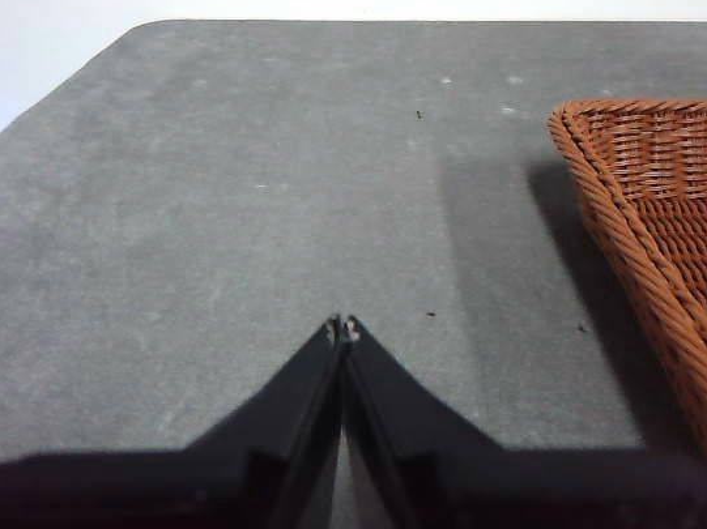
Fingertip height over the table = 112 millimetres
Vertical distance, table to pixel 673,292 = 63 millimetres
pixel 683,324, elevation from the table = 62 millimetres
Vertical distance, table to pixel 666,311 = 61 millimetres
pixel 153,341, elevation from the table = 0 millimetres
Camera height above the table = 208 millimetres
